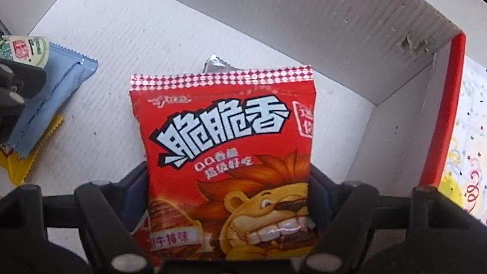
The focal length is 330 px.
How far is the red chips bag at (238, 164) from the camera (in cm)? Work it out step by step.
Real span ≈ 6.4 cm
Opposite edges: (148, 169), (309, 161)
Span in the image = √((309 − 148)² + (169 − 161)²) = 161 px
Depth = focal length × real span / span in the image = 330 × 6.4 / 161 = 13.1 cm
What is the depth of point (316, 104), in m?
0.232
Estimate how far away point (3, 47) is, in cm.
15.6
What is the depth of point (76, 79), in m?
0.210
